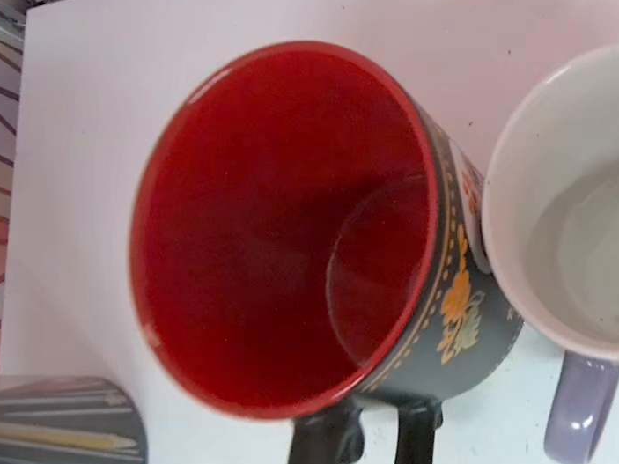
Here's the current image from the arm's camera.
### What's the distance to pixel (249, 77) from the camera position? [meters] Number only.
0.203

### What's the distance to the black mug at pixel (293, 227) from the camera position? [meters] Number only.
0.260

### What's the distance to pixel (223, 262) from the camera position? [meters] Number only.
0.230

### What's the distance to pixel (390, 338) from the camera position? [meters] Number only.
0.158

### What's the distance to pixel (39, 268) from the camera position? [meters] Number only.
0.410

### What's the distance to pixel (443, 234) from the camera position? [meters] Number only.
0.156

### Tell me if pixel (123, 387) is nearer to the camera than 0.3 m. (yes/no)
No

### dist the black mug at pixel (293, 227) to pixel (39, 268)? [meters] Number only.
0.207

